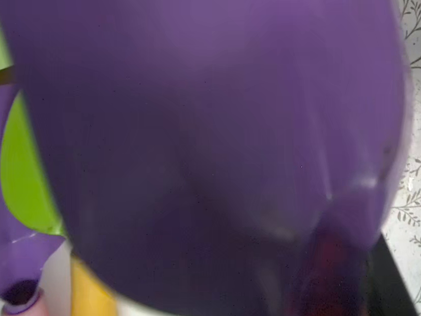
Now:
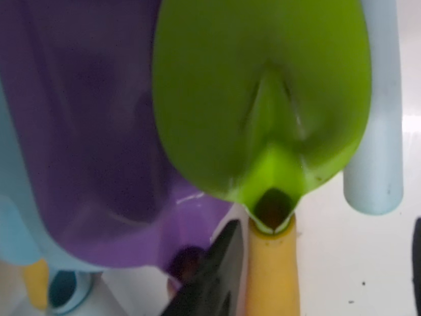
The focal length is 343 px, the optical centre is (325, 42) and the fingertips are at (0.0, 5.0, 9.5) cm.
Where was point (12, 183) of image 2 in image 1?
out of view
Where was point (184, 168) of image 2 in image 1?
[20, 216]
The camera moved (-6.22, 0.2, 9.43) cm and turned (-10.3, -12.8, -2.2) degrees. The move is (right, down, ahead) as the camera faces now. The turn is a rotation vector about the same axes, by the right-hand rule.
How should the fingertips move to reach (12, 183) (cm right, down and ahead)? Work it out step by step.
Match in image 1: out of view, so can't triangulate
Depth by eye ≈ 10.1 cm
Right of the camera ≈ -9.2 cm
Down from the camera ≈ 3.9 cm
Offset = (right, down, depth) − fingertips = (-9.2, 3.9, 10.1) − (0.0, 5.0, 9.5) = (-9.2, -1.1, 0.6) cm
Would the fingertips close on that exact spot? no
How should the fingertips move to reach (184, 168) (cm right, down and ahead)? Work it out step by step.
Match in image 1: (20, 216)
Lens distortion: small, but non-square pixels can throw off triangulation
Depth by eye ≈ 10.3 cm
Right of the camera ≈ -4.2 cm
Down from the camera ≈ 3.5 cm
Offset = (right, down, depth) − fingertips = (-4.2, 3.5, 10.3) − (0.0, 5.0, 9.5) = (-4.2, -1.5, 0.8) cm
Would the fingertips close on that exact spot? maybe
